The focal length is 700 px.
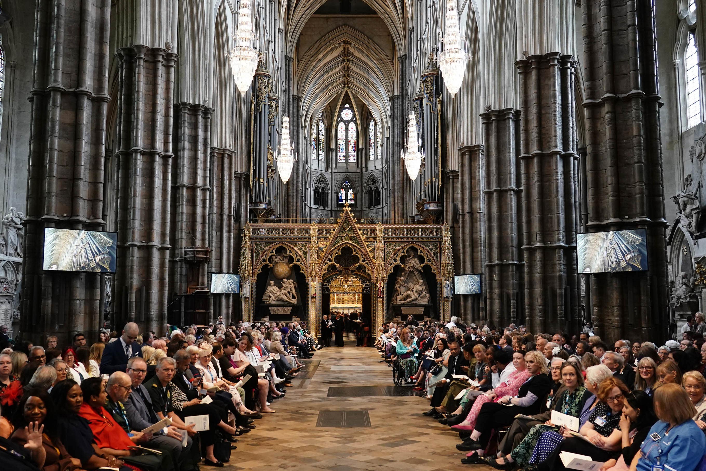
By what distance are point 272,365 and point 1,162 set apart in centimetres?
1243

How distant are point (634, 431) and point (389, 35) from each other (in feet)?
167

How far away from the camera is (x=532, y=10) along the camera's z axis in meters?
17.1

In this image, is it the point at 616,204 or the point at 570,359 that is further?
the point at 616,204

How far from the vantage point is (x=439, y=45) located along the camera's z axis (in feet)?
96.5

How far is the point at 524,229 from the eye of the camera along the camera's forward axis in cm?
1847

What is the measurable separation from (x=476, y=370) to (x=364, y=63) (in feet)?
161

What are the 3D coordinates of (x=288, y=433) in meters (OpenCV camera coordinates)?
(-0.88, 2.72, 9.73)

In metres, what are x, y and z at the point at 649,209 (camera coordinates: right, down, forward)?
(4.90, -0.44, 11.65)

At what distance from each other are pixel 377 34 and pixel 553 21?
125ft

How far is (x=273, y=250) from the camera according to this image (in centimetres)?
2953

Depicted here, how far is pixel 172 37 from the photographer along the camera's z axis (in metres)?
17.4

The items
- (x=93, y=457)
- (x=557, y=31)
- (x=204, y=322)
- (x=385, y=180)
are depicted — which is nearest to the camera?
(x=93, y=457)

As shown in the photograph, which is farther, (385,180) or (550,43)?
(385,180)

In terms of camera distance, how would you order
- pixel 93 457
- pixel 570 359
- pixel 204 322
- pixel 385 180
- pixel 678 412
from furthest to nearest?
1. pixel 385 180
2. pixel 204 322
3. pixel 570 359
4. pixel 93 457
5. pixel 678 412

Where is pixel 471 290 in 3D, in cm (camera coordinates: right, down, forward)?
(390, 182, 2324)

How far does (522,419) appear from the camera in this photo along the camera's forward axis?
7.09 meters

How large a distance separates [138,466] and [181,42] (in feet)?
57.0

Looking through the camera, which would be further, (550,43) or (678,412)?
(550,43)

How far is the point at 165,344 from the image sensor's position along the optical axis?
10.3m

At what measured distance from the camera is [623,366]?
25.2 feet

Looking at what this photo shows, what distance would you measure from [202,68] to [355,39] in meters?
34.5

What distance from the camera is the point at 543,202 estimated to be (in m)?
16.9
